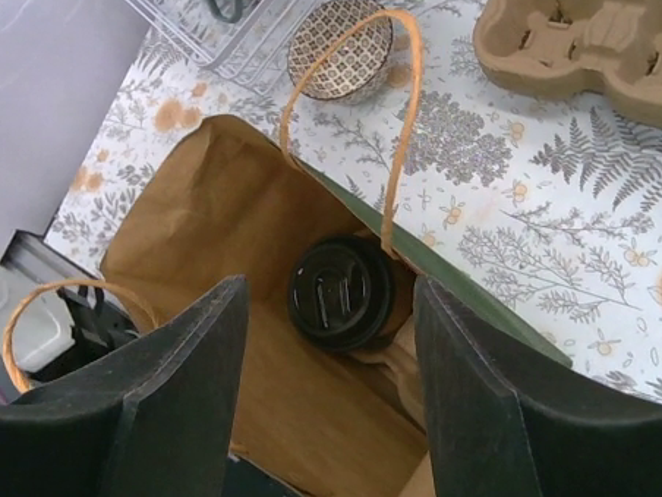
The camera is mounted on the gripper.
The takeout coffee seen at (341, 291) has a depth from the camera of 16.7 inches.
The point at (563, 13) lies at roughly 19.2 inches from the camera.
The depth of the point at (170, 398) is 3.2 inches.
The z-distance from the camera to the point at (507, 8) is 19.0 inches.
